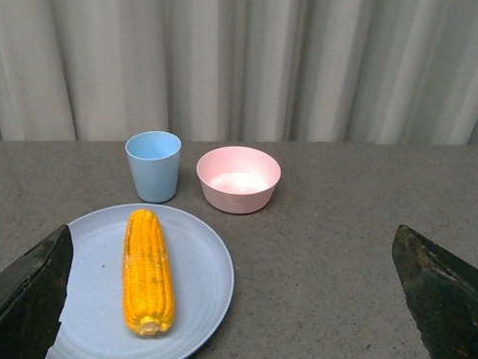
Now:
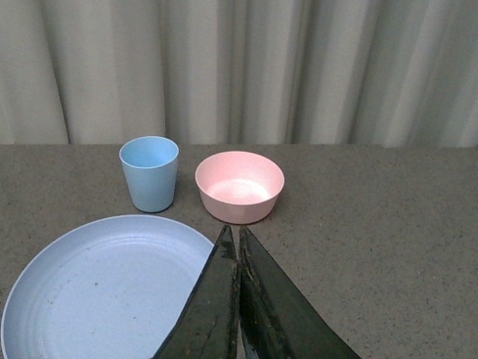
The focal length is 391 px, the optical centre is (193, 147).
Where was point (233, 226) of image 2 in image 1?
[232, 216]
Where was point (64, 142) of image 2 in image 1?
[71, 138]
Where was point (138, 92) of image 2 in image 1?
[142, 91]
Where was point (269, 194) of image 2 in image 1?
[266, 186]
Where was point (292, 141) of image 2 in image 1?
[290, 138]
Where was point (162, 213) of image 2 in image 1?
[165, 203]
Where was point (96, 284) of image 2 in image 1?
[103, 266]
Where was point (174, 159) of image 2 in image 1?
[177, 152]
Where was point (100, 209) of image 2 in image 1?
[106, 200]
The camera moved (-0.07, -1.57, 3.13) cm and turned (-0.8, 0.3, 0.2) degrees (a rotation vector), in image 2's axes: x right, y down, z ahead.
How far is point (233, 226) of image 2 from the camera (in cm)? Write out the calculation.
Match in image 1: (232, 216)
Lens distortion: small
Corrected for the turn = (232, 216) rotated by (0.8, -0.3, -0.2) degrees = (230, 210)
Parallax in y = 210 - 226 = -16 px
Pixels from centre = 210 - 147 = 63 px
Depth = (focal length * move down - pixels from centre * move ahead) / parallax = (391 * (-1.57) - 63 * 3.13) / (-16) = (-613.87 - 197.19) / (-16) = -811.06 / (-16) = 50.7 cm
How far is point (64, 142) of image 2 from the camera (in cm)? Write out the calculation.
Match in image 1: (71, 138)
Lens distortion: small
Corrected for the turn = (71, 138) rotated by (0.8, -0.3, -0.2) degrees = (69, 133)
Parallax in y = 133 - 142 = -9 px, too small to triangulate
Estimated depth ≈ 69.1 cm
